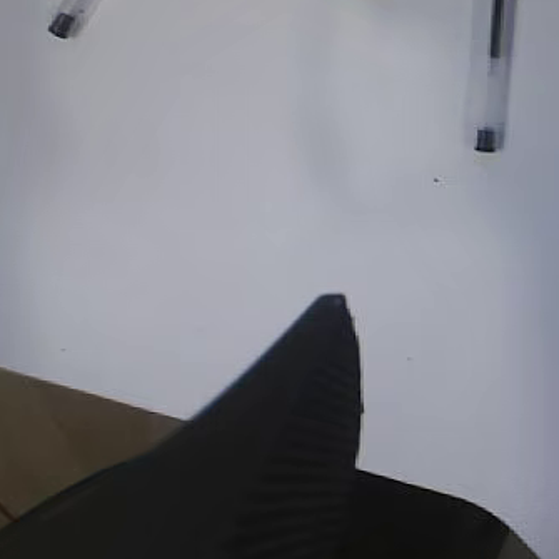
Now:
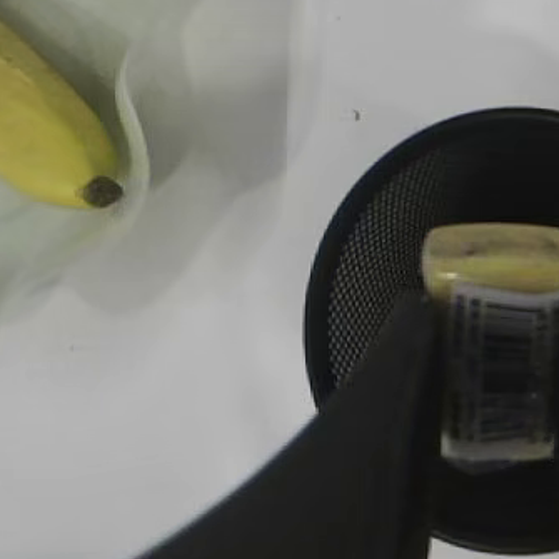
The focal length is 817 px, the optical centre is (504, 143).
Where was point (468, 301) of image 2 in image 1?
moved
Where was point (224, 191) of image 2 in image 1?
out of view
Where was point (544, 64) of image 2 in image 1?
out of view
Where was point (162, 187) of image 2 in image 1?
out of view
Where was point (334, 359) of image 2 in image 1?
out of view
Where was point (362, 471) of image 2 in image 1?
on the gripper
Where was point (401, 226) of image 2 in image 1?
out of view
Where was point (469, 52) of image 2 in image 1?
out of view
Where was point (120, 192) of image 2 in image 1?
out of view
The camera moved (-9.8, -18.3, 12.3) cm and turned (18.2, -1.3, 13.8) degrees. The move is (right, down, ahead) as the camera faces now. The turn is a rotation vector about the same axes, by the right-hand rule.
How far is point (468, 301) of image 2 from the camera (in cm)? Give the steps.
Match in image 1: it moved, so can't triangulate
Depth by eye ≈ 10.9 cm
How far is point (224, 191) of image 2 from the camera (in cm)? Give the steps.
Match in image 1: out of view, so can't triangulate
Depth by eye ≈ 28.9 cm
